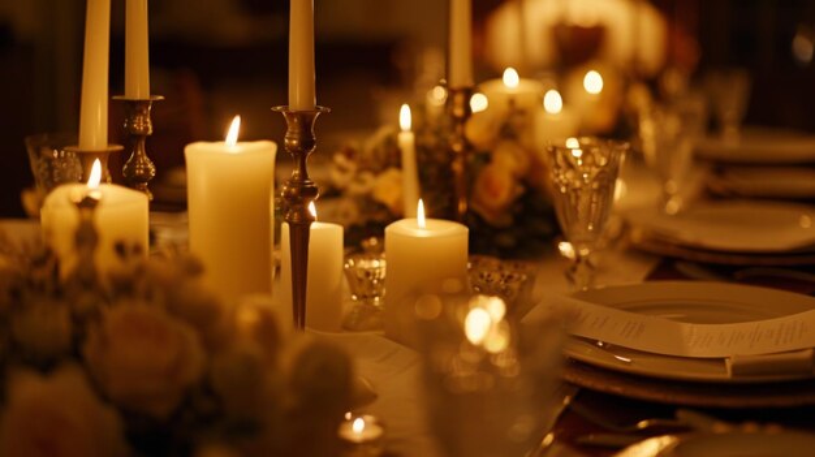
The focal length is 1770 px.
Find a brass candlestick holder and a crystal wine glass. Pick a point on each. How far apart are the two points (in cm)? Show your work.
Brass candlestick holder: pixel (298, 198), depth ≈ 154.8 cm
Crystal wine glass: pixel (583, 195), depth ≈ 180.8 cm
Difference in the image plane ≈ 27.5 cm
Depth difference = 180.8 - 154.8 = 26.0 cm
Straight-line distance = sqrt(difference in the image plane^2 + depth difference^2) = sqrt(27.5^2 + 26.0^2) = 37.8 cm
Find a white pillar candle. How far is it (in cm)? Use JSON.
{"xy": [232, 212], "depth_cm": 152.7}
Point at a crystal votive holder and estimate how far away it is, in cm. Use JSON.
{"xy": [365, 290], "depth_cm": 176.1}
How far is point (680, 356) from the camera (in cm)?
156.0
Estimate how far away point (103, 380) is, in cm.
117.6
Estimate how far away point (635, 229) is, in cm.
213.1
